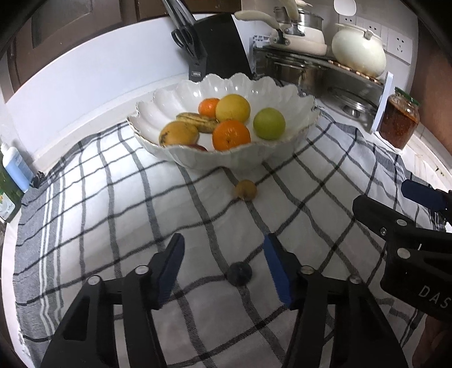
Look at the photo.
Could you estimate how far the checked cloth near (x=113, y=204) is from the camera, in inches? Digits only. 7.7
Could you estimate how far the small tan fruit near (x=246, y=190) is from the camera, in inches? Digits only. 7.0
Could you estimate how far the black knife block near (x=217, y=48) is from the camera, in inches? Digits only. 11.5
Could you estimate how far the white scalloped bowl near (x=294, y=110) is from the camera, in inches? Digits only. 10.1
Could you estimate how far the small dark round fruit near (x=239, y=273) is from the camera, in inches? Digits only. 5.1
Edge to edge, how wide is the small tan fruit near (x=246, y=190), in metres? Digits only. 0.025
